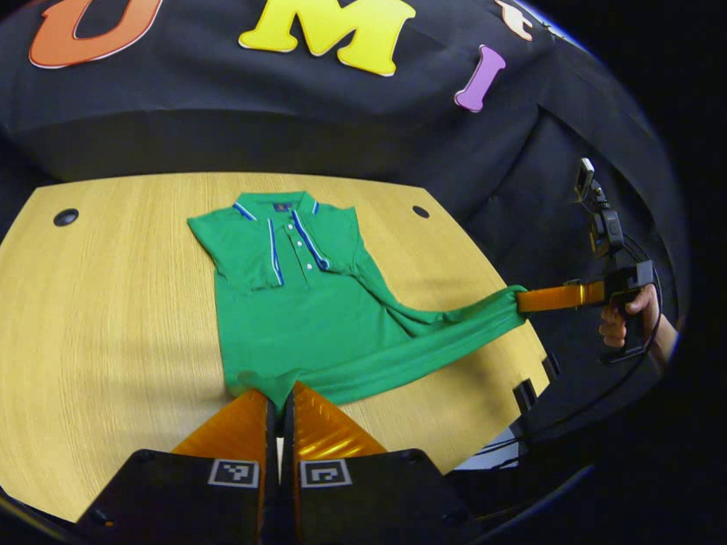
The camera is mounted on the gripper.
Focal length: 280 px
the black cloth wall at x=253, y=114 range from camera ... 44.1 cm
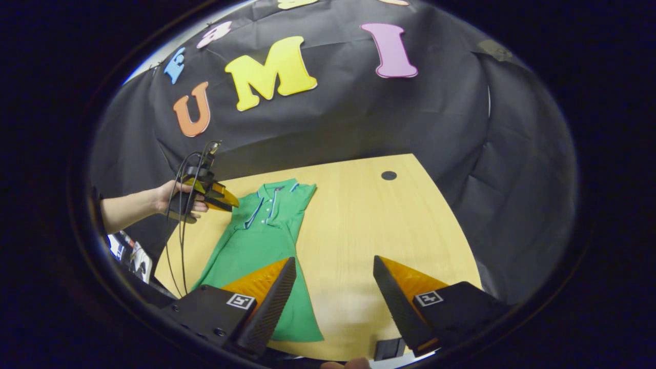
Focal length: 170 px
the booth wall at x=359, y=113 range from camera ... 53.1 cm
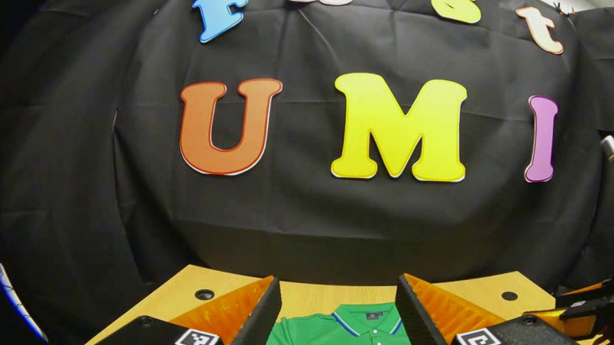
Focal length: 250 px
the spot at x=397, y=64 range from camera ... 54.9 cm
